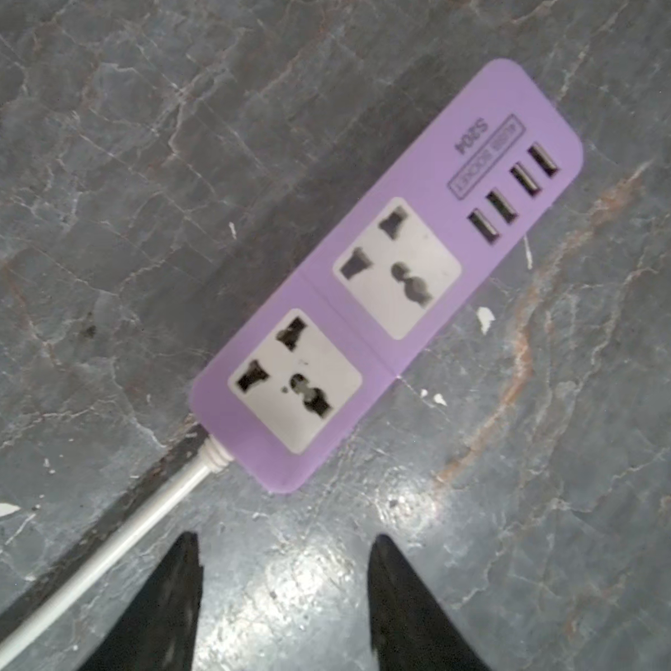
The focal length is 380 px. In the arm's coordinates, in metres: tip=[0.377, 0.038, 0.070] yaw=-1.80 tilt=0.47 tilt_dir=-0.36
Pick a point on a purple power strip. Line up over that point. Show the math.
Purple power strip: pixel (389, 275)
Where the gripper would land: (275, 493)
Gap right in the image ≈ 0.040 m
Gap up in the image ≈ 0.069 m
Image right, in the arm's axes = (cos(yaw), sin(yaw)) = (cos(-1.80), sin(-1.80)) = (-0.227, -0.974)
Image up, in the arm's axes = (-sin(yaw), cos(yaw)) = (0.974, -0.227)
Move = gap right × image right + gap up × image up = 0.040 × (-0.227, -0.974) + 0.069 × (0.974, -0.227) = (0.058, -0.055) m
New position = tip + move = (0.377, 0.038) + (0.058, -0.055) = (0.435, -0.017) m
Length of the move = √(0.058² + (-0.055)²) = 0.080 m
Lined up already (within 0.02 m)? 0.080 ≥ 0.02, so no
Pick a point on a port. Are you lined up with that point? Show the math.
Port: pixel (538, 152)
Where the gripper would land: (275, 493)
Gap right in the image ≈ 0.098 m
Gap up in the image ≈ 0.113 m
Image right, in the arm's axes = (cos(yaw), sin(yaw)) = (cos(-1.80), sin(-1.80)) = (-0.227, -0.974)
Image up, in the arm's axes = (-sin(yaw), cos(yaw)) = (0.974, -0.227)
Move = gap right × image right + gap up × image up = 0.098 × (-0.227, -0.974) + 0.113 × (0.974, -0.227) = (0.088, -0.121) m
New position = tip + move = (0.377, 0.038) + (0.088, -0.121) = (0.465, -0.083) m
Length of the move = √(0.088² + (-0.121)²) = 0.150 m
Lined up (within 0.02 m)? 0.150 ≥ 0.02, so no
